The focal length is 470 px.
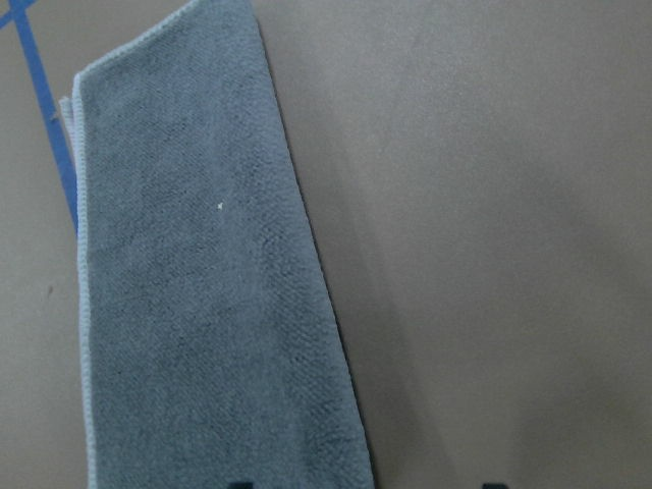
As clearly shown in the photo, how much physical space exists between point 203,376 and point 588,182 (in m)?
0.167

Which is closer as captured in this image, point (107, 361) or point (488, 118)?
point (488, 118)

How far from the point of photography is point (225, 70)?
0.751 feet

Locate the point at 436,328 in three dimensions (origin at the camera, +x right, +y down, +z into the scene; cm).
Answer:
(4.2, 3.2, 17.7)

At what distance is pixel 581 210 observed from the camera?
0.172m

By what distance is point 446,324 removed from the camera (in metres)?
0.177

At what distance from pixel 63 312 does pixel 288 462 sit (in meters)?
0.143

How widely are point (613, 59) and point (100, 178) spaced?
0.788 feet

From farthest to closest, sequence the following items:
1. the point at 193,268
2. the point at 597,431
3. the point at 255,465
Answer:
the point at 193,268, the point at 255,465, the point at 597,431

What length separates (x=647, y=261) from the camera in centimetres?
16.1

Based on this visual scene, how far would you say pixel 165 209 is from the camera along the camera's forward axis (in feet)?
0.733

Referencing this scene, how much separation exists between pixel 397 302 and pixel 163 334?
103mm

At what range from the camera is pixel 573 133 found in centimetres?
17.9

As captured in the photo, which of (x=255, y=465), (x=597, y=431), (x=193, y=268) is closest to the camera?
(x=597, y=431)

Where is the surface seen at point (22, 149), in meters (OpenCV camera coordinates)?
(-0.178, -0.055, 0.275)

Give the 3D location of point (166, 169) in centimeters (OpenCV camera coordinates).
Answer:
(-7.8, -3.6, 23.0)

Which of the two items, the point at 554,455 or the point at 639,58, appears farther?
the point at 639,58

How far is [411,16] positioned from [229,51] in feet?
0.290

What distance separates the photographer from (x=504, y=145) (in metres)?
0.187

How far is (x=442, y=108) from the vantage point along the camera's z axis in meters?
0.200

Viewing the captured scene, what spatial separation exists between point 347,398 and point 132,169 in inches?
6.14

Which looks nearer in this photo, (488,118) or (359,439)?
(359,439)

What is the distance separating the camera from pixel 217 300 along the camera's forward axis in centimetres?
20.0
